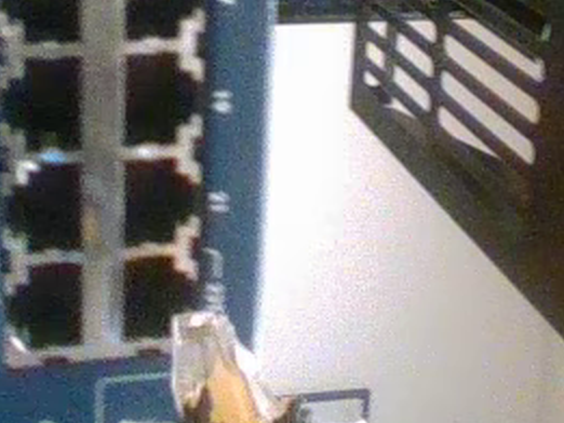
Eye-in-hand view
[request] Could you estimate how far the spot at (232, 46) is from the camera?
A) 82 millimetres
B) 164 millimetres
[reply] B
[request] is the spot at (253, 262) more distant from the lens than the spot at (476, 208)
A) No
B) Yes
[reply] A
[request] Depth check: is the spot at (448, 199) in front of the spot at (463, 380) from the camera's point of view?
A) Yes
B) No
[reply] A
